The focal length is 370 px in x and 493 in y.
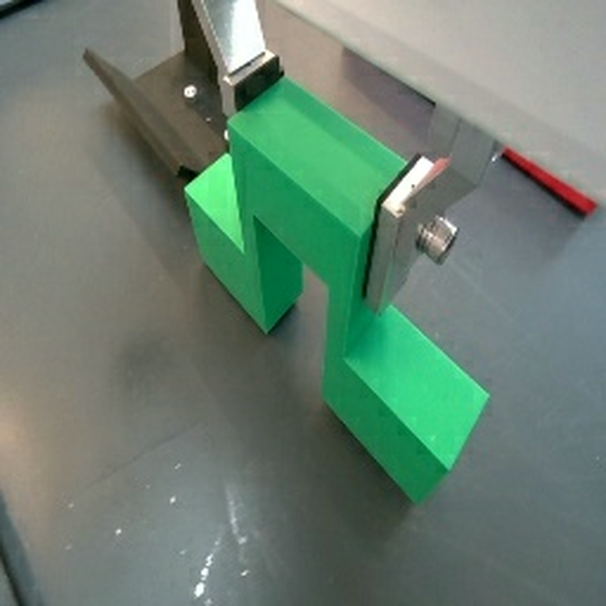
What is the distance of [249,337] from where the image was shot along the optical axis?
0.215m

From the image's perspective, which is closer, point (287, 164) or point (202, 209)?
point (287, 164)

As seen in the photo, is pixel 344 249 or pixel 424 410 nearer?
pixel 344 249

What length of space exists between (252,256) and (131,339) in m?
0.088

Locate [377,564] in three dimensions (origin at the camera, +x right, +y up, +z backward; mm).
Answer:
(38, -91, -171)

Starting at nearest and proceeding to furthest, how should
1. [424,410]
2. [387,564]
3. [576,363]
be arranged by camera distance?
1. [424,410]
2. [387,564]
3. [576,363]

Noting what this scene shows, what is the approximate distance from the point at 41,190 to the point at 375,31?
0.873 ft

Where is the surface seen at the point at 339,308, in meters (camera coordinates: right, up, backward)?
(0.016, -0.002, -0.139)

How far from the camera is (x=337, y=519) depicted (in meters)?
0.178

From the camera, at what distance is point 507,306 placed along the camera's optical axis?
22.9cm

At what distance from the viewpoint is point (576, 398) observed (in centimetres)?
20.6

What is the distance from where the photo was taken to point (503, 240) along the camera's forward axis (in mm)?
250

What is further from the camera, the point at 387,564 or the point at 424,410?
the point at 387,564

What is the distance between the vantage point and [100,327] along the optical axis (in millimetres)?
215

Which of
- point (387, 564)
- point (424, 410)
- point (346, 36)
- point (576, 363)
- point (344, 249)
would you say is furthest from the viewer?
point (576, 363)

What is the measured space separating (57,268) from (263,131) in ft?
0.566

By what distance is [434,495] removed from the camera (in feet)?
0.602

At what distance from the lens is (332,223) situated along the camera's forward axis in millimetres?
117

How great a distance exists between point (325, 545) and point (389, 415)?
6.2cm

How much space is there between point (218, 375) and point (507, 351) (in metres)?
0.168

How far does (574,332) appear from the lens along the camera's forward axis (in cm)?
22.3

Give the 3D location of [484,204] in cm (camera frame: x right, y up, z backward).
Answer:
(13.4, 5.3, -26.2)

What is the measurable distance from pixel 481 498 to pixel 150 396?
0.176 metres
